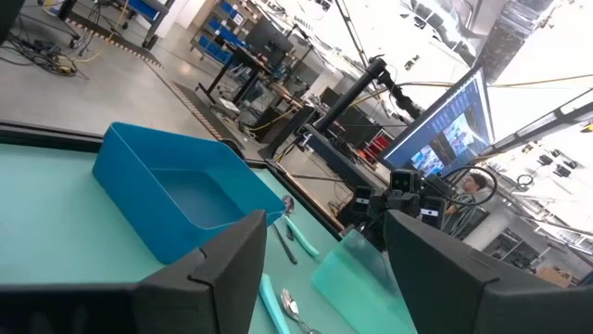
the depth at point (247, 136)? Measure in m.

4.367 m

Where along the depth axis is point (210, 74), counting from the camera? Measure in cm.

488.0 cm

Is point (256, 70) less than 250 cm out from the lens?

No

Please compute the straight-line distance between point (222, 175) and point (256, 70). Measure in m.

3.850 m

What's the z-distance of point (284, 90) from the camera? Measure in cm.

422.6 cm

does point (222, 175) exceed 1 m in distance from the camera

No

